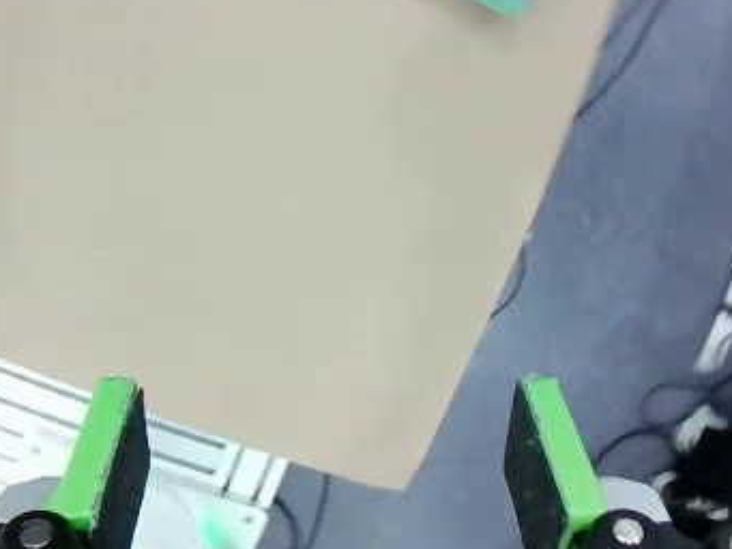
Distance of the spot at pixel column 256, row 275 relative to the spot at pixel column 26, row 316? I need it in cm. ~17 cm.
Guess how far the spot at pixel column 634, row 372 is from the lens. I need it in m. ~1.61 m.
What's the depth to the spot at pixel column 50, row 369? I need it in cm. ~53 cm.
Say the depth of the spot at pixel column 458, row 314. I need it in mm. ~558 mm.
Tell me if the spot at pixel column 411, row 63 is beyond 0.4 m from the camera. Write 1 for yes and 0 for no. 1
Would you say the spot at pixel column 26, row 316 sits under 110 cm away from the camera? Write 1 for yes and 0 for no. 1
